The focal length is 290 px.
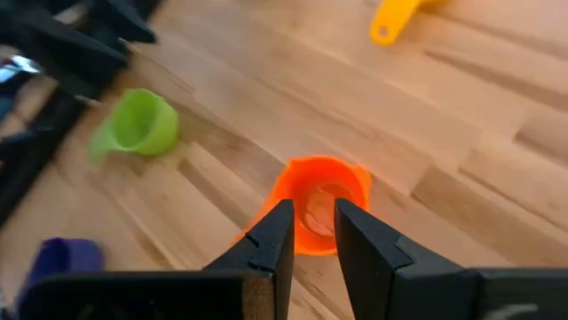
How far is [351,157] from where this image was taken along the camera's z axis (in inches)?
11.94

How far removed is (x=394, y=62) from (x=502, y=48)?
0.328 feet

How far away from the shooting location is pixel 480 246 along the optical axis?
248 mm

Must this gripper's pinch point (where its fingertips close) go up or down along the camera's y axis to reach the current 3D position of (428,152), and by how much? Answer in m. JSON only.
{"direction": "up", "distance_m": 0.027}

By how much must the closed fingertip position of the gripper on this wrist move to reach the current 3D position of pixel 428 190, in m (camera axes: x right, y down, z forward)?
(0.121, 0.010, 0.163)

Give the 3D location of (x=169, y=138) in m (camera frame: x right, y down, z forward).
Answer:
(-0.156, -0.030, 0.375)

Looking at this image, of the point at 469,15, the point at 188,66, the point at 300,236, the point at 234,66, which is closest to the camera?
the point at 300,236

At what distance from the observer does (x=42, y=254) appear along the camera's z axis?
0.360 m

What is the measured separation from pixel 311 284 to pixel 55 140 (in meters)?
0.460

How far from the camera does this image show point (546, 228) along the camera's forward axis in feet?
0.773

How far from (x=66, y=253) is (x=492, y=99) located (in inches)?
20.67

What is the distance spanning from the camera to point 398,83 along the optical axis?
12.00 inches

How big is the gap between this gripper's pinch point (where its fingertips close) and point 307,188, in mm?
181

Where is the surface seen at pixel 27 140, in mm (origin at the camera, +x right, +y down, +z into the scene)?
(-393, -31, 428)

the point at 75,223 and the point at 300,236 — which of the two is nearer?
the point at 300,236

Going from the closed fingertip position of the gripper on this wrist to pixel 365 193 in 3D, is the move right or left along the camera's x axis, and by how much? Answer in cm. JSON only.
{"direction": "right", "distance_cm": 5.2}

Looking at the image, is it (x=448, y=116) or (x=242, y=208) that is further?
(x=242, y=208)

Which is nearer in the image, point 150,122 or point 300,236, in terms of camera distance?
point 300,236

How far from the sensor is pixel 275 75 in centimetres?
35.9

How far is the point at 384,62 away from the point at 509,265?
0.224 metres

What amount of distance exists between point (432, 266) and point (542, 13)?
1.125 feet

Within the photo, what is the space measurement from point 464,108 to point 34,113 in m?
0.620

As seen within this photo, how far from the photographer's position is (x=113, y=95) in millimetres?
453

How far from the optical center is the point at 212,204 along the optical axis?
34.6cm

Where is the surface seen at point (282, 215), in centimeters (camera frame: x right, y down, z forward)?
(-0.2, 1.6, 8.7)

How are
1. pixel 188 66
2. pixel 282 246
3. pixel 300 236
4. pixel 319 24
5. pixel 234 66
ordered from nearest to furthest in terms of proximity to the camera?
pixel 282 246 < pixel 300 236 < pixel 319 24 < pixel 234 66 < pixel 188 66

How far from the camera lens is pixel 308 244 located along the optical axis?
25.3 centimetres
